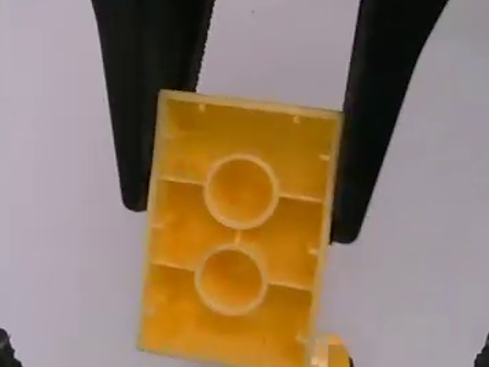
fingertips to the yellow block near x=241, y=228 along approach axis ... 0.9 cm.
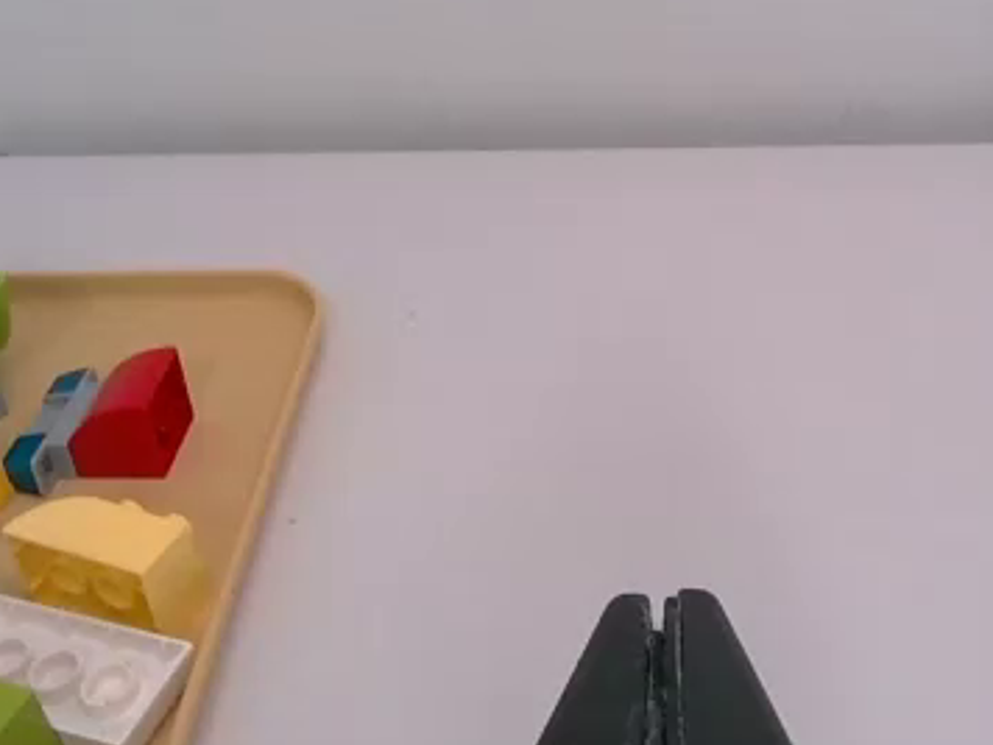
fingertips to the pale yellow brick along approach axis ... 15.8 cm.
